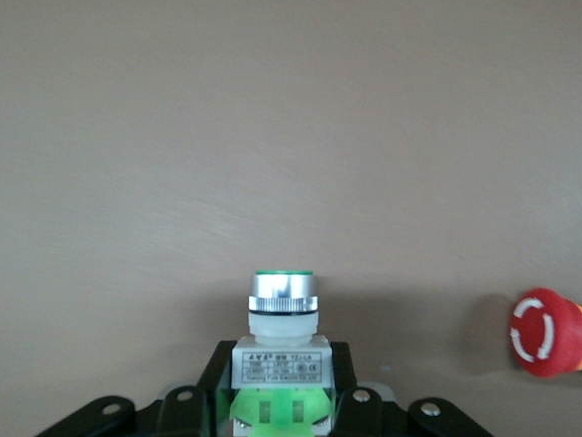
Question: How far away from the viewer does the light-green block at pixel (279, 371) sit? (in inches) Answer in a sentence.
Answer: From the lens, the light-green block at pixel (279, 371) is about 5.3 inches away.

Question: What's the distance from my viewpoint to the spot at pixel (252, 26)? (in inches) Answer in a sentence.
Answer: In this image, the depth of the spot at pixel (252, 26) is roughly 7.8 inches.

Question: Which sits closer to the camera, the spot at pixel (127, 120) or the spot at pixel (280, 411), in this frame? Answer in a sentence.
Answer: Weighing the spot at pixel (127, 120) against the spot at pixel (280, 411) for camera distance, the nearer is the spot at pixel (280, 411).

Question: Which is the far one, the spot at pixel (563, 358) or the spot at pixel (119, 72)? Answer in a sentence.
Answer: Of the spot at pixel (563, 358) and the spot at pixel (119, 72), the one farther from the camera is the spot at pixel (119, 72).

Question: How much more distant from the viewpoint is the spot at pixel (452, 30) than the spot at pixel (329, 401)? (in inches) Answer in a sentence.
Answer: From the camera, the spot at pixel (452, 30) is more distant than the spot at pixel (329, 401) by 2.5 inches.

